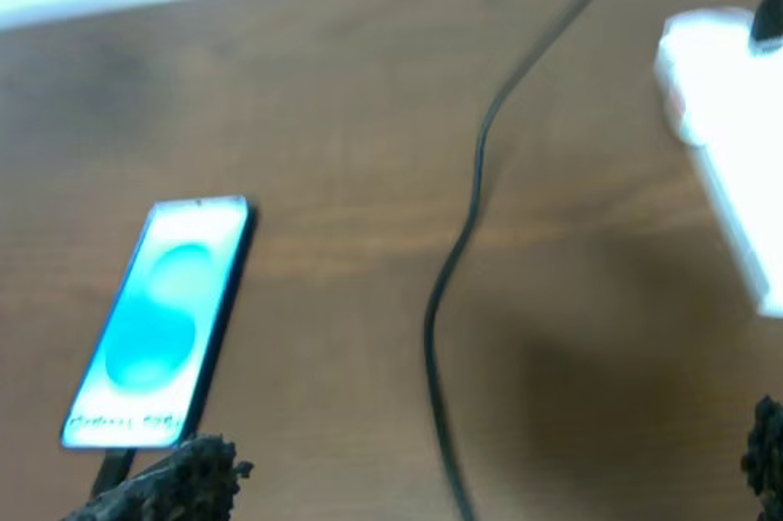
- depth to the phone at pixel column 141, row 397 (cm): 27.8
- longest extent of the phone at pixel column 141, row 397 (cm): 16.0
